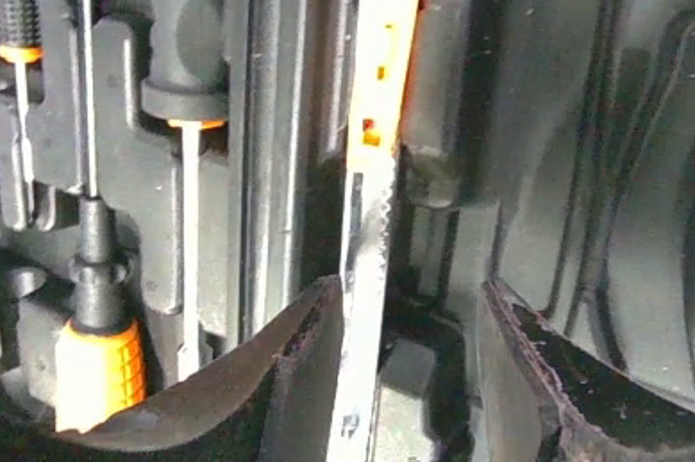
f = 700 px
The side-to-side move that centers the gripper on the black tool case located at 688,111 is 5cm to the right.
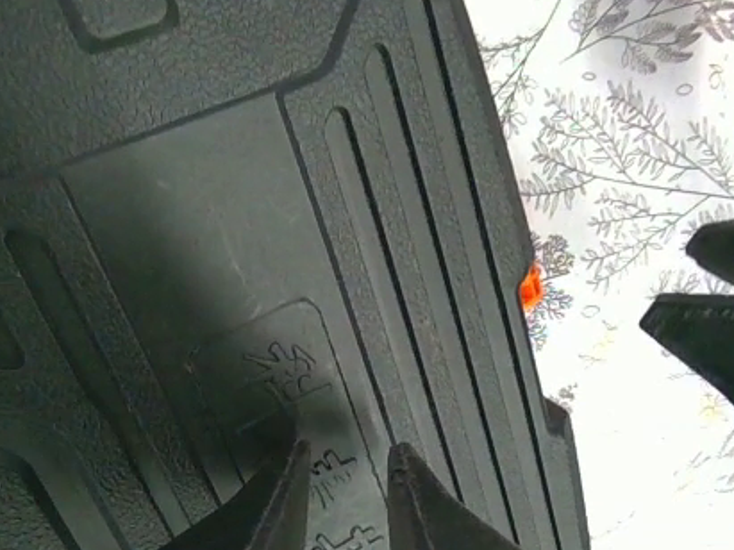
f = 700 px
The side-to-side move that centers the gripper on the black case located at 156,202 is 3cm to the left.
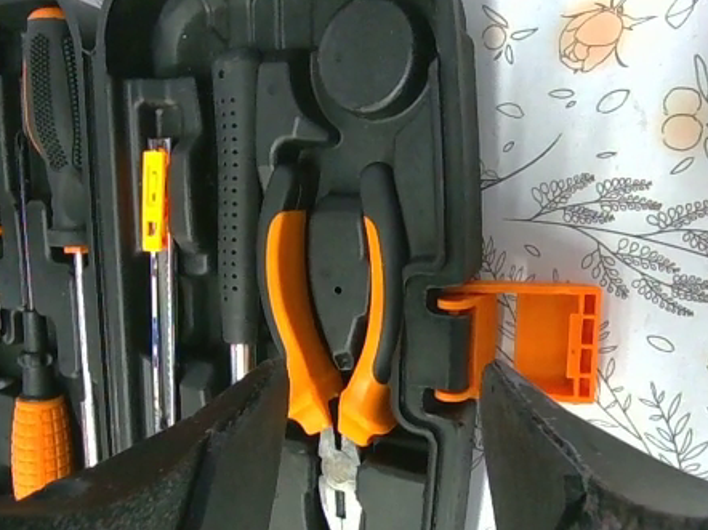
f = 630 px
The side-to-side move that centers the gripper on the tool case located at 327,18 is 2cm to the left.
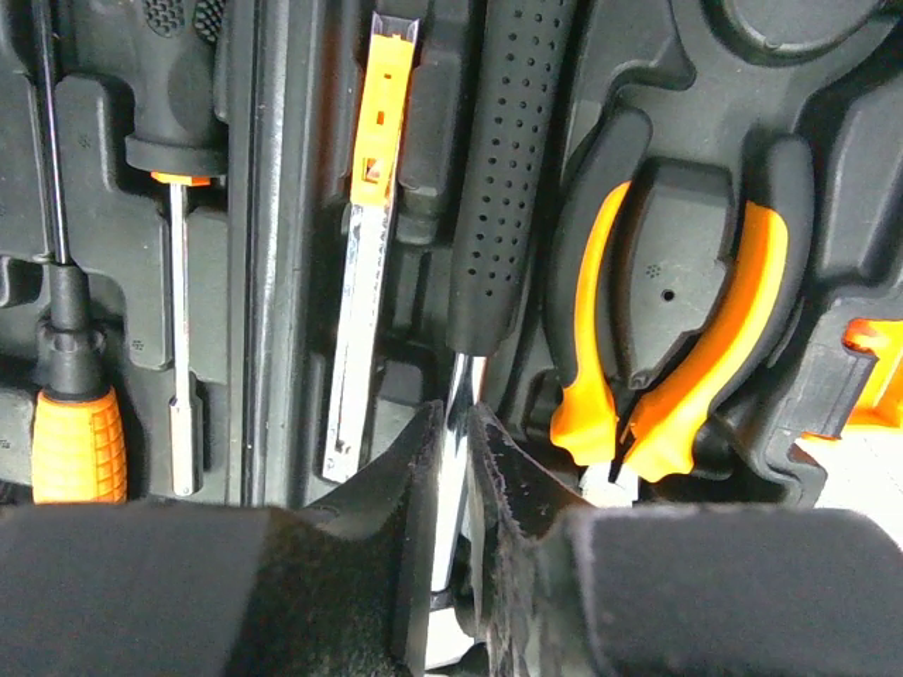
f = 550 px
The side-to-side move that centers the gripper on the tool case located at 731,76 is 7cm to the right.
